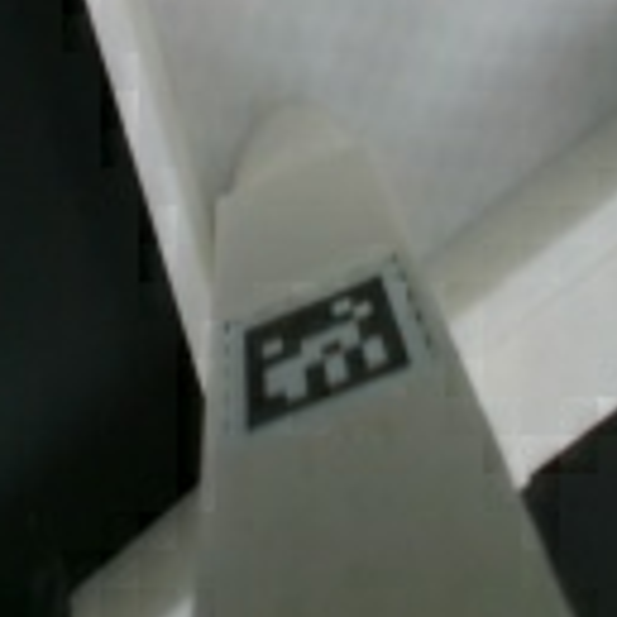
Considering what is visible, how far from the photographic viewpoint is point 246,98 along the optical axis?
0.585 ft

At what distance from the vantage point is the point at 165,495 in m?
0.198

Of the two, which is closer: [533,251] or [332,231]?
[332,231]

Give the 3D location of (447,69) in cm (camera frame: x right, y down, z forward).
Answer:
(3.4, -3.3, 18.2)

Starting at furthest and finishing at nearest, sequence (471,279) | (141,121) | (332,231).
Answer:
(471,279)
(141,121)
(332,231)

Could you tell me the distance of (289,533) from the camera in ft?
0.263

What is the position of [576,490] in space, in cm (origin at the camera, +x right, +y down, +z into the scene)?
(7.4, 2.8, 20.8)

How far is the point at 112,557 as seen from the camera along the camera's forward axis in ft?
0.655

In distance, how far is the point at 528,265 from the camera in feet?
0.543

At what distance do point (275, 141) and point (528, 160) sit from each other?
66 mm

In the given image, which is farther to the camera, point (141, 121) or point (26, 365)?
point (26, 365)

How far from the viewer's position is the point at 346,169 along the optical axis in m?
0.143

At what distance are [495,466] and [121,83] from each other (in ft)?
0.312

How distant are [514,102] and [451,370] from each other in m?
0.104

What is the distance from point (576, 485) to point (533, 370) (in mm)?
48

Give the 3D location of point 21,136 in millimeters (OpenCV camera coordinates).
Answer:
(-67, -23, 178)

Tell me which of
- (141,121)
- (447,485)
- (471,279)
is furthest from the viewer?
(471,279)

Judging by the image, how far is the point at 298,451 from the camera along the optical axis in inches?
3.49

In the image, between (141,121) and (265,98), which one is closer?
(141,121)

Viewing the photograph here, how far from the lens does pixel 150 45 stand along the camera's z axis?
164 mm

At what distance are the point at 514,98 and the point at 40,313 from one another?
120 mm

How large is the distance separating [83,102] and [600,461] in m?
0.145

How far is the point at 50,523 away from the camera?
0.646 ft
